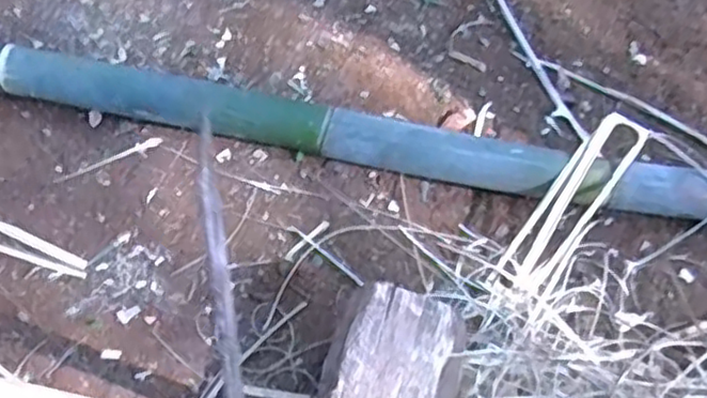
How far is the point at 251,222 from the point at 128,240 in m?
0.156

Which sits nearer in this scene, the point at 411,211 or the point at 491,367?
the point at 491,367

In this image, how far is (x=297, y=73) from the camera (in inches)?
43.90

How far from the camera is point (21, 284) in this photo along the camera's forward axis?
87.3 centimetres

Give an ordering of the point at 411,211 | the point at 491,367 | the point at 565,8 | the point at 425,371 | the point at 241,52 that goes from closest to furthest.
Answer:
the point at 425,371 < the point at 491,367 < the point at 411,211 < the point at 241,52 < the point at 565,8

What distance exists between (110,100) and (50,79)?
0.274ft

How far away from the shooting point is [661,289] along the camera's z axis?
93.7cm

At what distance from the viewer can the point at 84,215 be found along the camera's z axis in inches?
37.04

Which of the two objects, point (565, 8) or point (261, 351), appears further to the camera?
point (565, 8)

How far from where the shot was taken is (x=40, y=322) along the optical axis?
0.844m

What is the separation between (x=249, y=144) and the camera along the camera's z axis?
1020 millimetres

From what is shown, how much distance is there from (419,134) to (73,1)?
0.663 meters

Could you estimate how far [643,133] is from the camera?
96.3 centimetres

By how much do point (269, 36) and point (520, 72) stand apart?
41.1cm

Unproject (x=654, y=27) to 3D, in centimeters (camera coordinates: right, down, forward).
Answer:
(52.6, -30.0, 127.7)

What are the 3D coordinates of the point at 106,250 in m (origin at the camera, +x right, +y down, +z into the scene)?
(-0.309, 0.065, 0.911)

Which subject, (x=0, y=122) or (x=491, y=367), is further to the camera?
(x=0, y=122)

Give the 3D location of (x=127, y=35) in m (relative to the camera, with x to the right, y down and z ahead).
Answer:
(-0.363, -0.262, 1.172)

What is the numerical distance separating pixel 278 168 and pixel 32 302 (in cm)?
34.9

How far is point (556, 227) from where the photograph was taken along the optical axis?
925mm

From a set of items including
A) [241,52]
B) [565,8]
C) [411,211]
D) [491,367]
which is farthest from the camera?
[565,8]

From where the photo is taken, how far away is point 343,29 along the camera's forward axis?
1219 millimetres

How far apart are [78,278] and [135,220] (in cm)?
10.5
